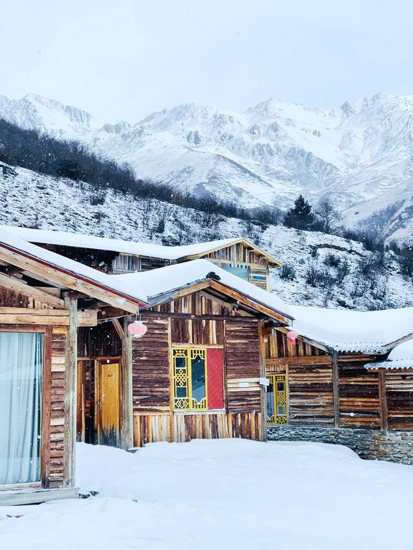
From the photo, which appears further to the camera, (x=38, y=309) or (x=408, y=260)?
(x=408, y=260)

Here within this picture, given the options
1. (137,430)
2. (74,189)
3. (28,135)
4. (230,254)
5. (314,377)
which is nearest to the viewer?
(137,430)

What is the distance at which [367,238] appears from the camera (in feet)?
178

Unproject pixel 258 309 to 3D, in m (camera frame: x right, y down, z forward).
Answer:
(1.32, 0.87, 16.17)

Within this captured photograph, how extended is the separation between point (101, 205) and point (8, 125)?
14.7 metres

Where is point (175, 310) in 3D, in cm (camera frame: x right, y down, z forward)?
(-77, 87, 1562)

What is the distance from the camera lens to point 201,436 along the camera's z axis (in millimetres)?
15438

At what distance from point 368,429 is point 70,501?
11.7 m

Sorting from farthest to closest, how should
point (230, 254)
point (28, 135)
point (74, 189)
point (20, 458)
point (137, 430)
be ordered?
1. point (28, 135)
2. point (74, 189)
3. point (230, 254)
4. point (137, 430)
5. point (20, 458)

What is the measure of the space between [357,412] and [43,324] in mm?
12200

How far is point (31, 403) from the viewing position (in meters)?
8.91

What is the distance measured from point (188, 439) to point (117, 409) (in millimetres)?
1844

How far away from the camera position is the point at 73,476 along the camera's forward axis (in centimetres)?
916

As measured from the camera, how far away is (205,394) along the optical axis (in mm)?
15750

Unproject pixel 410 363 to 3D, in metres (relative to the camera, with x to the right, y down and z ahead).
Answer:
(5.54, 2.42, 17.30)

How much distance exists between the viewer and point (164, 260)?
27.4 metres

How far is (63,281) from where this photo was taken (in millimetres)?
8977

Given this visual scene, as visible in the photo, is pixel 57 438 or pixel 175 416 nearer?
pixel 57 438

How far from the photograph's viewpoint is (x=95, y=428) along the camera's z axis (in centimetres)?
1593

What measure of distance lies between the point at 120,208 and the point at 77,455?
31.3 m

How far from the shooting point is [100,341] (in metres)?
16.1

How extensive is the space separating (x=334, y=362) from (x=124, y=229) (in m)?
22.9

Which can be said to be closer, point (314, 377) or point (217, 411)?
point (217, 411)
